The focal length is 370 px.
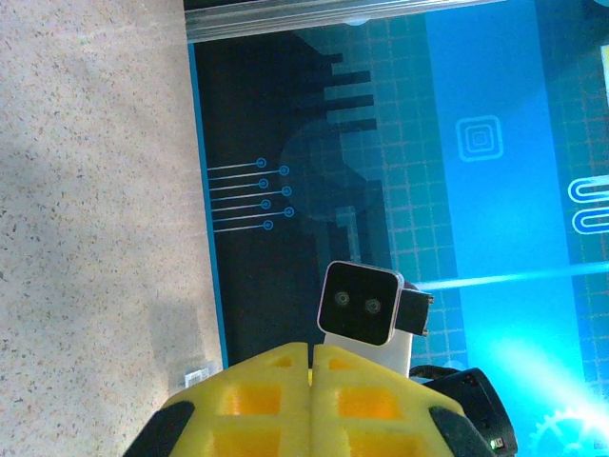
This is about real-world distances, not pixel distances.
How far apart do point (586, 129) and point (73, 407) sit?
0.800m

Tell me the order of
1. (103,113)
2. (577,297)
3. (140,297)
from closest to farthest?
(103,113) → (140,297) → (577,297)

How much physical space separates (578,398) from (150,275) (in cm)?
71.2

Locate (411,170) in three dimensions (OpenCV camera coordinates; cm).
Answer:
(18.7, -9.9, 64.5)

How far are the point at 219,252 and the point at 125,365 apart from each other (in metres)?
0.353

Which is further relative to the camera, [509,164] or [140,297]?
[509,164]

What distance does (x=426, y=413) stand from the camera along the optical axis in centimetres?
6.0

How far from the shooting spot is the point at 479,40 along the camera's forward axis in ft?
2.112

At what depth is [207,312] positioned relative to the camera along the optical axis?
54.1 centimetres

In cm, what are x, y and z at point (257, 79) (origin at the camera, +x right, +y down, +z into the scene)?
(-8.4, -26.4, 65.8)

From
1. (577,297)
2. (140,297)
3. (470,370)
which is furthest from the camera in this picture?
(577,297)

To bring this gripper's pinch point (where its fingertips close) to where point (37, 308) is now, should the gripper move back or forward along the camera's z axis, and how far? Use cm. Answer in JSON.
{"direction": "forward", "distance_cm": 12.6}

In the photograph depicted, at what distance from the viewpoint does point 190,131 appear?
56.0 cm

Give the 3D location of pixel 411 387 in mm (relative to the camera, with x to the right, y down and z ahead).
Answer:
(20, 30, 68)

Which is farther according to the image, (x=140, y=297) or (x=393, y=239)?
(x=393, y=239)

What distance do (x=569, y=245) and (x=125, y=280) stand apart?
2.242ft

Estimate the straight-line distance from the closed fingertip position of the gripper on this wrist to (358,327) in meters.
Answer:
0.115

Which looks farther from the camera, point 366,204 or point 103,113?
point 366,204

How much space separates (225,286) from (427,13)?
0.596 meters

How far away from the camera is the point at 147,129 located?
0.405 meters

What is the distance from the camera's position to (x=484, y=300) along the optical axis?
0.635 m

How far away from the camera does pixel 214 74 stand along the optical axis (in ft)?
2.172

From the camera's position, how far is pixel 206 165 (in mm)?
658

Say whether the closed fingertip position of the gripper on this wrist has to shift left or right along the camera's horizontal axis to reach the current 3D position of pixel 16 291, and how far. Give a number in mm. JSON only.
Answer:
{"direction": "left", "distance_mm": 163}

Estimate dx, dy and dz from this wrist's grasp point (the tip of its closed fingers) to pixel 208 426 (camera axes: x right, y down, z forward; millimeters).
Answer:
(-16, -3, -35)

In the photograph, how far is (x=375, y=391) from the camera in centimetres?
7.0

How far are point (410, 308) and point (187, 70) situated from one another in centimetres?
53.4
